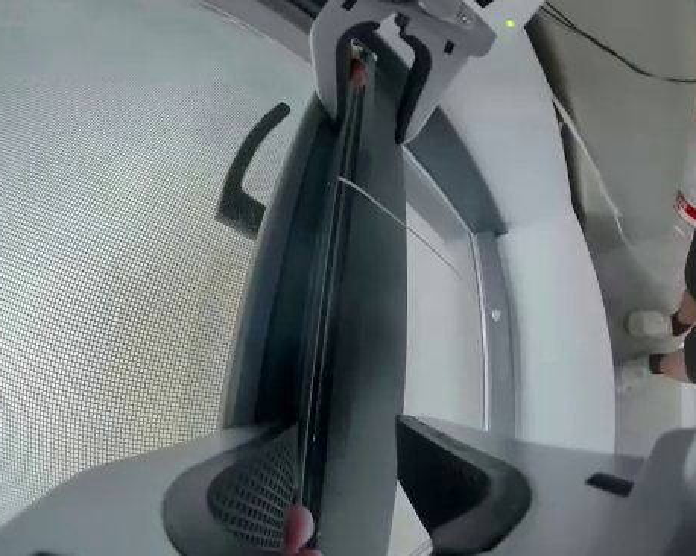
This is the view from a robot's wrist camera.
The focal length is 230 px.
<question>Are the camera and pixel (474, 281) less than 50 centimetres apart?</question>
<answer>Nope.</answer>
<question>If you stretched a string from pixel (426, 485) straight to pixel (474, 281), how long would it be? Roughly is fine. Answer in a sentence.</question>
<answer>It comes to 74 centimetres.</answer>
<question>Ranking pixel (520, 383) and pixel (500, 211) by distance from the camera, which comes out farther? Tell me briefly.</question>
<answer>Pixel (500, 211), I'd say.</answer>
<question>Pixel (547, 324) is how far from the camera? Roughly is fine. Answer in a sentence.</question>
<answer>It's 55 centimetres away.</answer>
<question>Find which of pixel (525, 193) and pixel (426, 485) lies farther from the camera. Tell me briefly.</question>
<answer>Pixel (525, 193).</answer>
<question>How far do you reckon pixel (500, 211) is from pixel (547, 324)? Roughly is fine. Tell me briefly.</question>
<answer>Best guess: 38 centimetres.</answer>
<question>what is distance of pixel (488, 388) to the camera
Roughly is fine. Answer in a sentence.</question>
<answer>It's about 55 centimetres away.</answer>
